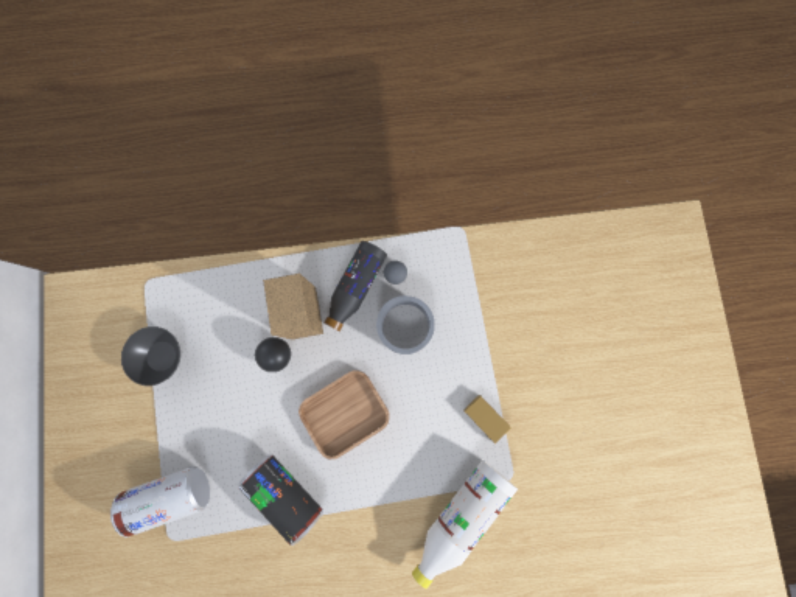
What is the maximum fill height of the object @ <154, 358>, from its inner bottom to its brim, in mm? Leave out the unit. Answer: 32
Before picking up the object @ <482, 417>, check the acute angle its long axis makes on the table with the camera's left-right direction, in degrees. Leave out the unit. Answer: 47
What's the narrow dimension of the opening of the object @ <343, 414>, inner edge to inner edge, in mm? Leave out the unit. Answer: 96
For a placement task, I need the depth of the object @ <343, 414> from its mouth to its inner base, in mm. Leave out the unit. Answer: 15
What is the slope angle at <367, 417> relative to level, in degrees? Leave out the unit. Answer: 0
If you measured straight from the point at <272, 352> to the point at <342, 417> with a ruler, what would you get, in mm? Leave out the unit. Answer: 155
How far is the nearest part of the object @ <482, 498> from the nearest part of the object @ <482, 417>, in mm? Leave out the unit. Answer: 30
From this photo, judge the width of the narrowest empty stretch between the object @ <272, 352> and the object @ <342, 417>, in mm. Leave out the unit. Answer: 60
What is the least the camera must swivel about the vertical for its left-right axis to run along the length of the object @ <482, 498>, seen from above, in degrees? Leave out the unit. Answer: 51
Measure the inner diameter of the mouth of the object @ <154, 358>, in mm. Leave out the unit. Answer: 92
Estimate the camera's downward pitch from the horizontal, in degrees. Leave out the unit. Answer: 82
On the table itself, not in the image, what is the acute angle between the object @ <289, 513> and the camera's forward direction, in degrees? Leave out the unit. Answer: 40
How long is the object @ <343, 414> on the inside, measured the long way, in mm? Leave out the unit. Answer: 116
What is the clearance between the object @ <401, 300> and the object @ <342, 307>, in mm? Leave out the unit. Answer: 35
